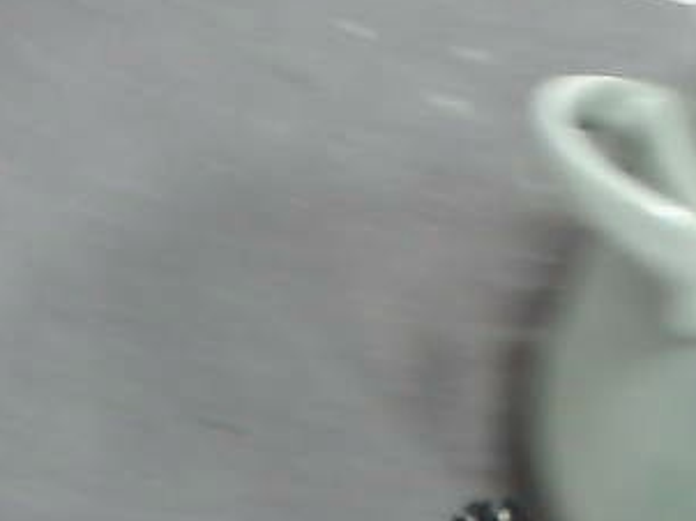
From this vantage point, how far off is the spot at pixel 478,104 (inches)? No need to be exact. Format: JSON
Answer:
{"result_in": 21}
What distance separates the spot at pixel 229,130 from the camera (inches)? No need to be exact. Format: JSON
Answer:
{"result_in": 18}
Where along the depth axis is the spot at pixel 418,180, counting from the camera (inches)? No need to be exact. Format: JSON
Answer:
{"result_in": 18}
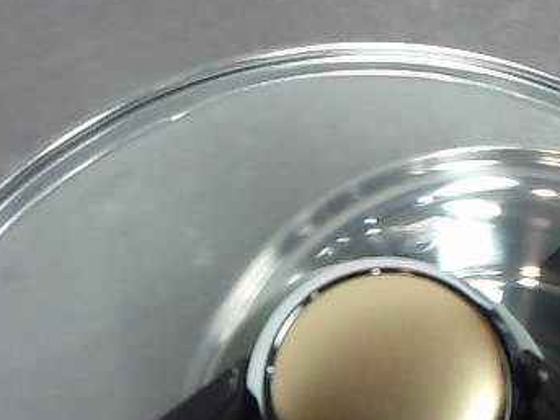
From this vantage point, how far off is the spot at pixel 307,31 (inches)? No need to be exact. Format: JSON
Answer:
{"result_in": 23}
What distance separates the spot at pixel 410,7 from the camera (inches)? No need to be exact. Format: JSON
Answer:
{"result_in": 23}
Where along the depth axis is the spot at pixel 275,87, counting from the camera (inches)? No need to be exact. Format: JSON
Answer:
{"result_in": 7}
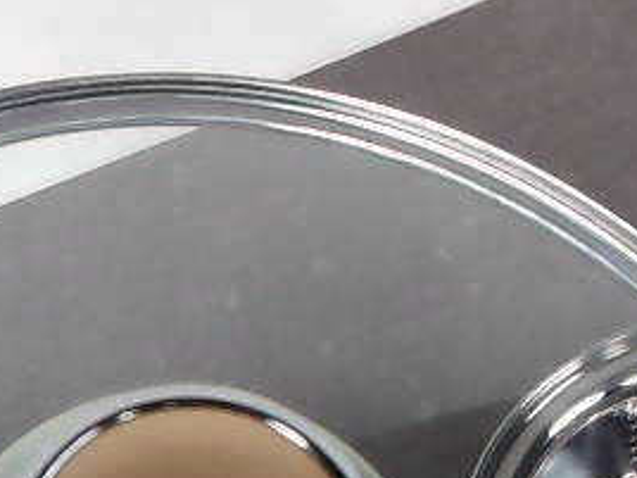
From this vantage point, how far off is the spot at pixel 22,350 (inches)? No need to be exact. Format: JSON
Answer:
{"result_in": 30}
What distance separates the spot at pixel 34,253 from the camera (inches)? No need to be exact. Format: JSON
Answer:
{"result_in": 32}
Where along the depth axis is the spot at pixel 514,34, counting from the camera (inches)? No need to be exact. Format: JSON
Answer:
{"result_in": 34}
